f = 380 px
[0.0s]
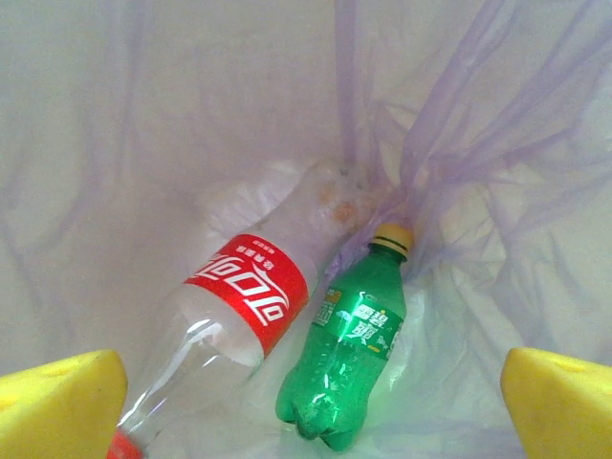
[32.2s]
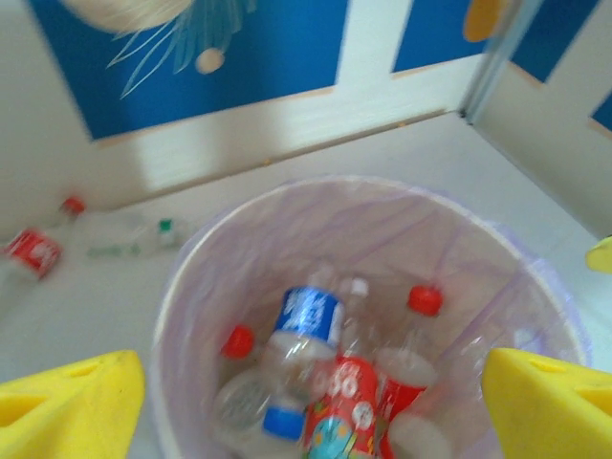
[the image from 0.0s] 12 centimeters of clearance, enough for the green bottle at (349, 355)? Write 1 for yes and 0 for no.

1

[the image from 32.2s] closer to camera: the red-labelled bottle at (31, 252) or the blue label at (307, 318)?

blue label

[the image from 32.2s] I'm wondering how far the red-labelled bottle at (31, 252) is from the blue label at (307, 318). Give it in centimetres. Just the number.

42.3

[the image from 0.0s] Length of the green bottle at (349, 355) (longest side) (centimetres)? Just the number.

16.9

